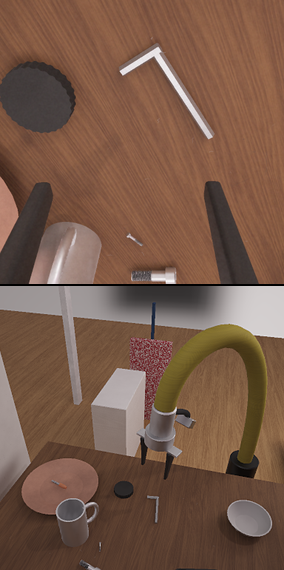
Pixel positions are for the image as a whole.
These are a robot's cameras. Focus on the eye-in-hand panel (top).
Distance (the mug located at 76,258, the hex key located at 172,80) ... 0.196 metres
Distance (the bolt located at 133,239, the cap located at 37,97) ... 0.183 metres
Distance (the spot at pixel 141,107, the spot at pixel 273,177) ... 0.131 metres
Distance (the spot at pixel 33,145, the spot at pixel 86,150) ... 0.048 metres
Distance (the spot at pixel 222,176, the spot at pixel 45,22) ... 0.190 metres
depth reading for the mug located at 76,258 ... 0.305 metres
